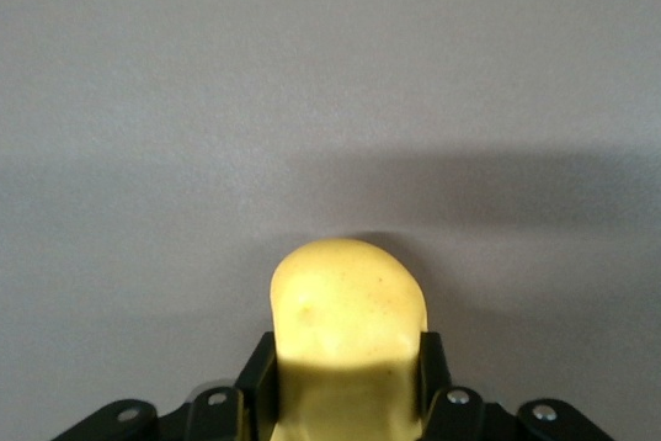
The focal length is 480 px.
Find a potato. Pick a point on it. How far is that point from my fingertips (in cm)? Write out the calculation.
Where the fingertips would meet: pixel (351, 379), depth: about 16.4 cm
Potato: pixel (348, 323), depth: about 14.0 cm
Ahead = object depth - fingertip depth = 14.0 - 16.4 = -2.4 cm
Right of the fingertips: about 0.1 cm
Down from the fingertips: about -2.6 cm
Straight-line distance = sqrt(ahead^2 + right^2 + down^2) = sqrt((-2.4)^2 + 0.1^2 + (-2.6)^2) = 3.5 cm
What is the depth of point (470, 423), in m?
0.11
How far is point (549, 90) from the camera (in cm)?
17.2
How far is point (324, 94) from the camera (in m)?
0.18
